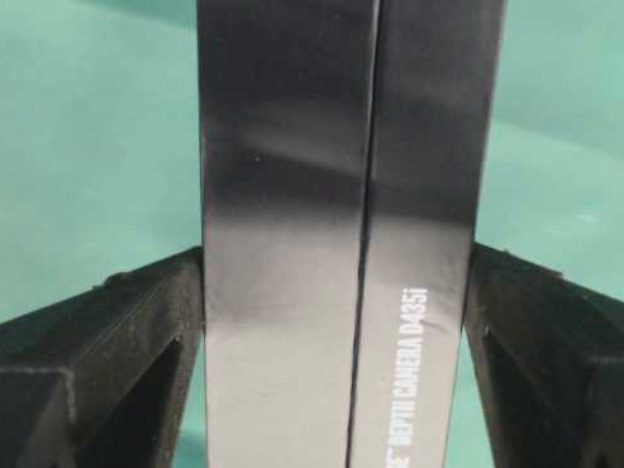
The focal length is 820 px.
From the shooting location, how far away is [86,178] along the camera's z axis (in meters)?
0.37

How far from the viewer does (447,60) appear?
12.3 centimetres

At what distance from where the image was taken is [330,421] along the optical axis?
159mm

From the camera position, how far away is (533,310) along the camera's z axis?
0.11 meters

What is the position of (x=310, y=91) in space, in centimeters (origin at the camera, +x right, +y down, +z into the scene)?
(0.0, -2.2, 12.5)

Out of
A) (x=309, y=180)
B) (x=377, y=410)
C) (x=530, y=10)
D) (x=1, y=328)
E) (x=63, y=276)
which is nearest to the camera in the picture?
(x=1, y=328)

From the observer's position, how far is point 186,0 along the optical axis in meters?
0.34

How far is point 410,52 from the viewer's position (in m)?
0.12

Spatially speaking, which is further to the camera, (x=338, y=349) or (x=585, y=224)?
(x=585, y=224)

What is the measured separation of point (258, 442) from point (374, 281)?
0.141ft

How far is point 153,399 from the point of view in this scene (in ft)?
0.43

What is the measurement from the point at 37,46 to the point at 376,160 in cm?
25.8

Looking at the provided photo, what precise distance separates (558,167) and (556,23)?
61 millimetres

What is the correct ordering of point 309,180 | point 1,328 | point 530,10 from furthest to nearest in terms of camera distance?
point 530,10 → point 309,180 → point 1,328

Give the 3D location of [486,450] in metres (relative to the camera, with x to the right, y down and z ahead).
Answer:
(0.085, 0.106, 0.401)

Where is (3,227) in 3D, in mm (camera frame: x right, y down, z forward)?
(-139, -3, 374)

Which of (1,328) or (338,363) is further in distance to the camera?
(338,363)

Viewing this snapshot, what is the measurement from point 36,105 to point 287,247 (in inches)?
9.90

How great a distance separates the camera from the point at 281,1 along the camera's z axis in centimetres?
11.9

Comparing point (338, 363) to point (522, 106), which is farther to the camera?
point (522, 106)

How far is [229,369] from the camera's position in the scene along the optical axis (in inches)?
6.00
